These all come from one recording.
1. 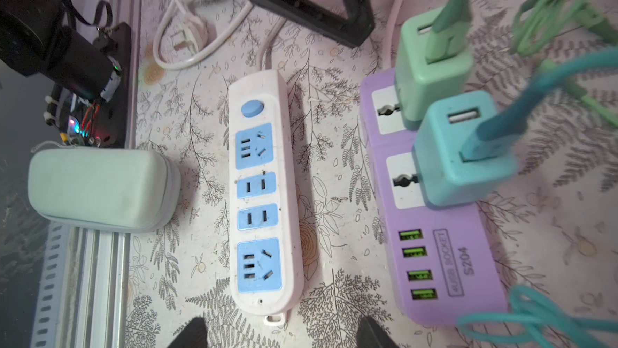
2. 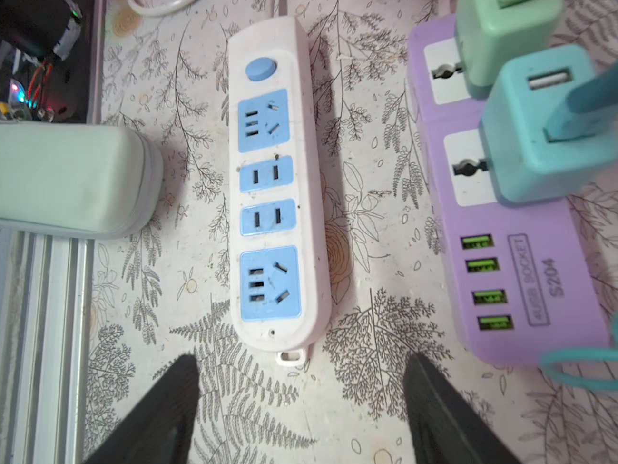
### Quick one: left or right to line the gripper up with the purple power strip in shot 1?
right

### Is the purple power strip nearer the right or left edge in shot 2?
right

